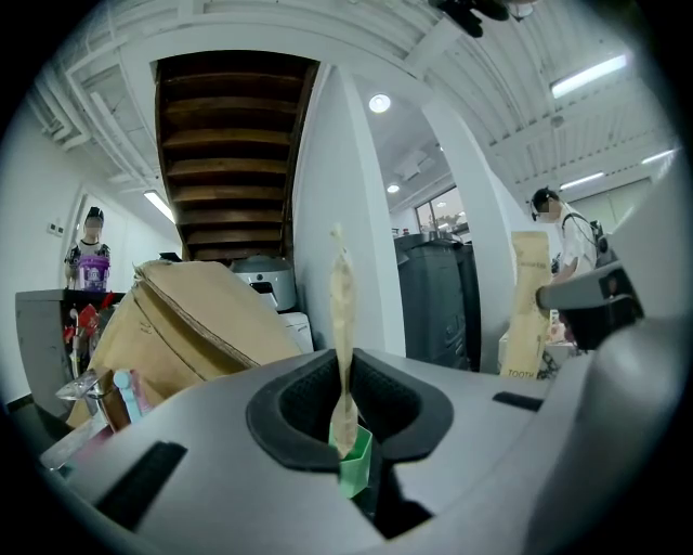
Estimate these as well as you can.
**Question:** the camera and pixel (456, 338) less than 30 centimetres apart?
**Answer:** Nope.

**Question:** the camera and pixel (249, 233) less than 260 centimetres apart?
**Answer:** Yep.

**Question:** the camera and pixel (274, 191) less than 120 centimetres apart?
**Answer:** Nope.

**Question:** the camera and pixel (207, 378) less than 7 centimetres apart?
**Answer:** Nope.

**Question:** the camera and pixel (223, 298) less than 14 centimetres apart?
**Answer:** Nope.

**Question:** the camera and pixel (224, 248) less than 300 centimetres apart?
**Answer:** Yep.

